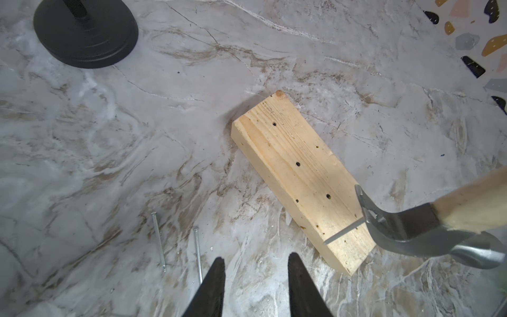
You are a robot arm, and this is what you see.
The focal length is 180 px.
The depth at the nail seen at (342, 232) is 192 millimetres.
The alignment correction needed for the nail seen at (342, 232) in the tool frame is 100 millimetres to the right and 60 millimetres down.
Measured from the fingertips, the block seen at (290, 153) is 134 millimetres away.
